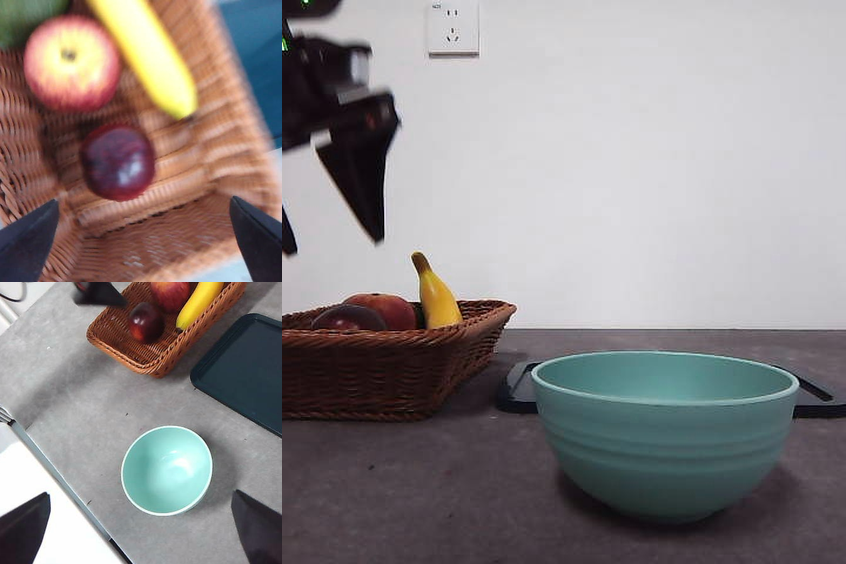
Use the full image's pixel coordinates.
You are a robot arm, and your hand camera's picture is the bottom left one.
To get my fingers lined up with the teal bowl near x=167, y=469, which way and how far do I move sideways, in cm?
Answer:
3.7 centimeters to the right to line up with the teal bowl near x=167, y=469.
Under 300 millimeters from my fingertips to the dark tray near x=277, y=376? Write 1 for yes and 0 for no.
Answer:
0
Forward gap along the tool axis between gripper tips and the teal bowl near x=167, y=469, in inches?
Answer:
10.1 inches in the pointing direction.
